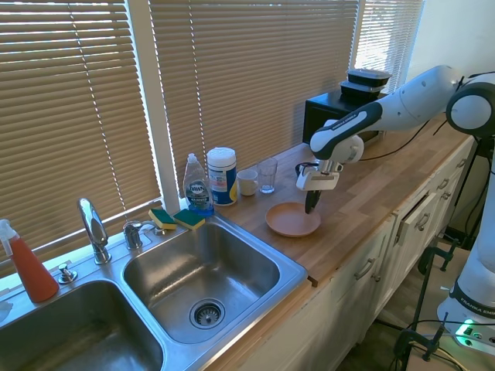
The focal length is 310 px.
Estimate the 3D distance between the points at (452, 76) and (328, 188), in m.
0.549
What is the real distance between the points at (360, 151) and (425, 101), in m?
0.269
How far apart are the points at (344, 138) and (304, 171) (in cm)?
20.7
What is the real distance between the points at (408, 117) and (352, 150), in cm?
21.1
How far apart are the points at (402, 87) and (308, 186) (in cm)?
42.3
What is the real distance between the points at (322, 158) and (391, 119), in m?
0.227
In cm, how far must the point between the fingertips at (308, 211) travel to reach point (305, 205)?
2.8
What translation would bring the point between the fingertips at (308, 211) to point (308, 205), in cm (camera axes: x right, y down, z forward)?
-0.2, -2.2, -2.7
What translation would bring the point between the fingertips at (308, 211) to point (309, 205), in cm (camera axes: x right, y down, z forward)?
0.0, -2.2, -2.8
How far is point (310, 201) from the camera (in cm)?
112.1
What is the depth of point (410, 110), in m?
0.755
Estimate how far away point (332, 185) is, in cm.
116.0
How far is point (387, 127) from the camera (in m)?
0.817
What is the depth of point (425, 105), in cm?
72.9
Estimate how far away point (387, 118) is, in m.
0.795
